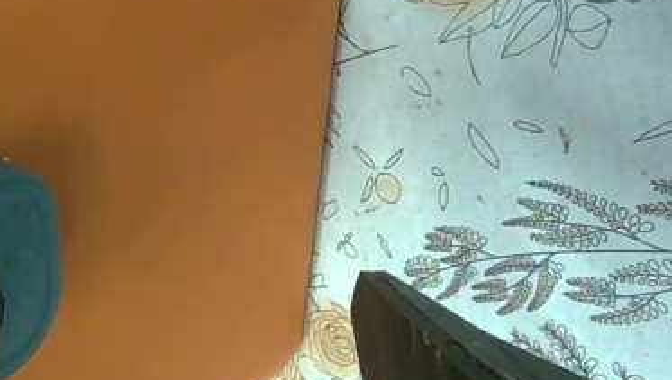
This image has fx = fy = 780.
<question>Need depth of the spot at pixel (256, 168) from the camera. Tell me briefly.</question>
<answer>The spot at pixel (256, 168) lies at roughly 216 mm from the camera.</answer>
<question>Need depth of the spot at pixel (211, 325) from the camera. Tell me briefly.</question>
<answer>The spot at pixel (211, 325) lies at roughly 229 mm from the camera.</answer>
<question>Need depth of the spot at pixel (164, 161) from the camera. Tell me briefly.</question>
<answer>The spot at pixel (164, 161) lies at roughly 185 mm from the camera.</answer>
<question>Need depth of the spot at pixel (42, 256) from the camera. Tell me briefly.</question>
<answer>The spot at pixel (42, 256) lies at roughly 149 mm from the camera.</answer>
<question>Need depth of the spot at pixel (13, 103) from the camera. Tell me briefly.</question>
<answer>The spot at pixel (13, 103) lies at roughly 146 mm from the camera.</answer>
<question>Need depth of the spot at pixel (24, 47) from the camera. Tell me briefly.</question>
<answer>The spot at pixel (24, 47) lies at roughly 143 mm from the camera.</answer>
